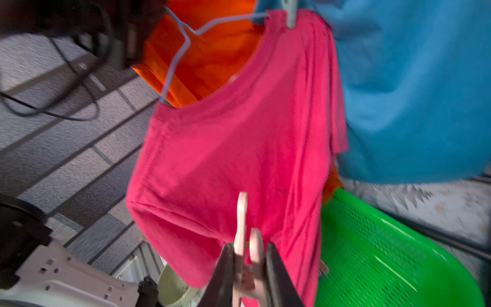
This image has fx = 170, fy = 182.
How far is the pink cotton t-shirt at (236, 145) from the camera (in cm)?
23.2
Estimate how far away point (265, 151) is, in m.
0.27
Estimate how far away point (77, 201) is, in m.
0.51
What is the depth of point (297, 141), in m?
0.28
